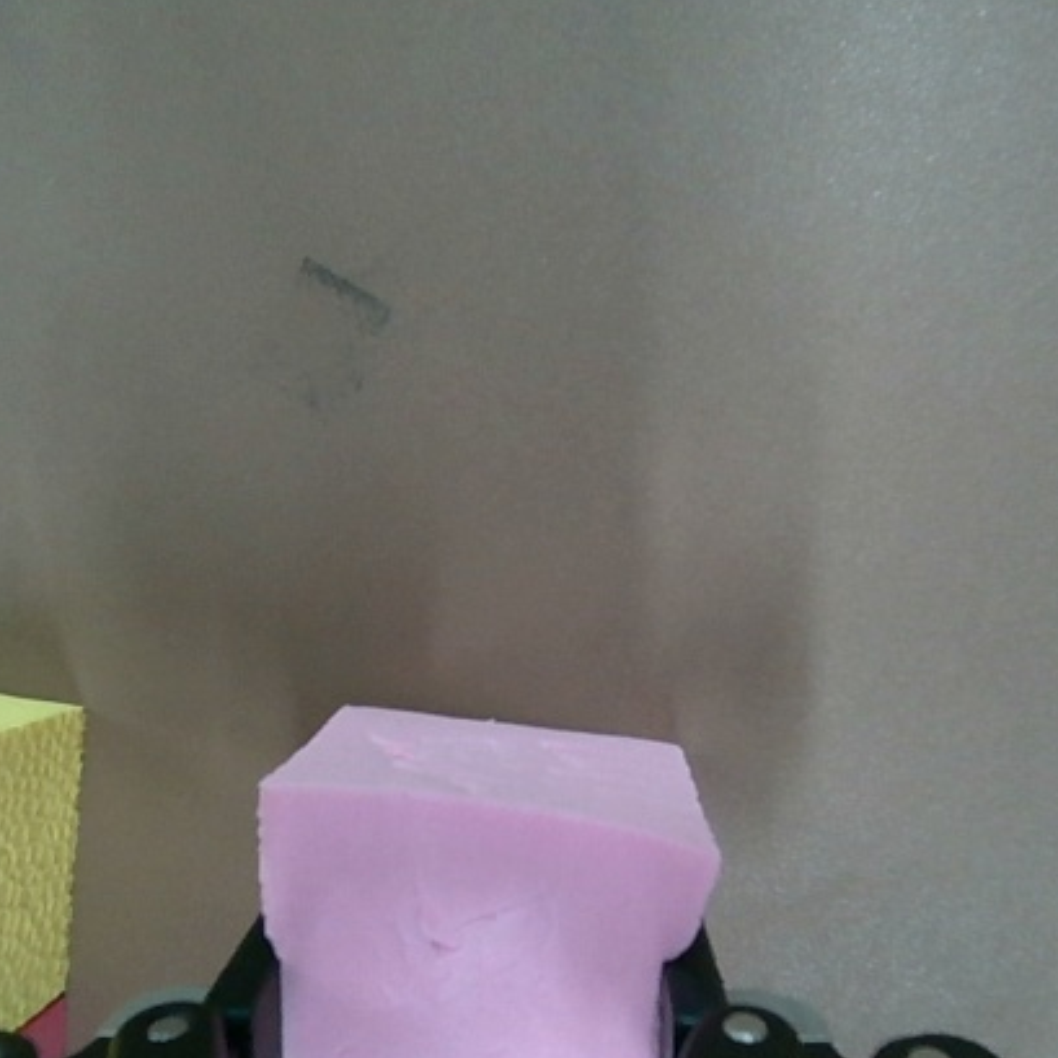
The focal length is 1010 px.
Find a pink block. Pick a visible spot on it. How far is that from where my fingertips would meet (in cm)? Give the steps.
Where the fingertips would meet: pixel (483, 977), depth ≈ 16.4 cm
Pink block: pixel (490, 885), depth ≈ 12.9 cm
Forward = object depth - fingertip depth = 12.9 - 16.4 = -3.5 cm
Right of the fingertips ≈ 0.3 cm
Down from the fingertips ≈ -2.5 cm
Total distance = √(forward² + right² + down²) = √((-3.5)² + 0.3² + (-2.5)²) = 4.3 cm
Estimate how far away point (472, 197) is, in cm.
18.5
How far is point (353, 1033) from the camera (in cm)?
13.1
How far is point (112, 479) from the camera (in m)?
0.196
